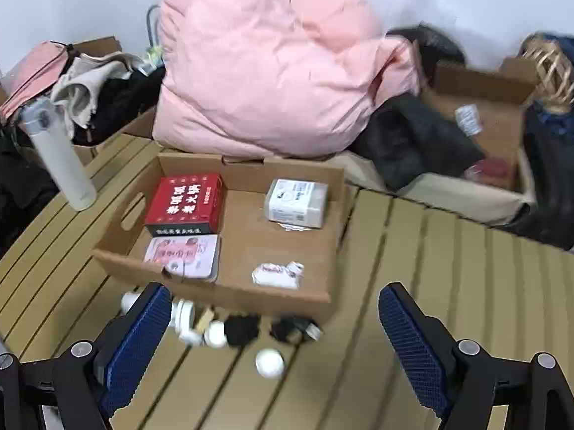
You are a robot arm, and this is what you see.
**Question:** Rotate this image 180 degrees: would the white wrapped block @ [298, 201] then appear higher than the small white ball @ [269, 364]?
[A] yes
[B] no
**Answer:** [B]

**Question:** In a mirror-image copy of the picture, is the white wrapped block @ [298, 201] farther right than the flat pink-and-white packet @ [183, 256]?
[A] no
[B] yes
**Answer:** [A]

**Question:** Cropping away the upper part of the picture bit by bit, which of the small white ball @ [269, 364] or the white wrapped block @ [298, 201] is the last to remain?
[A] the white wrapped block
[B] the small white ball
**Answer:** [B]

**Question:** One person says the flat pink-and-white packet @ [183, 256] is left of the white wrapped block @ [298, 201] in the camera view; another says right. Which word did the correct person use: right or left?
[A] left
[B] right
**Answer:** [A]

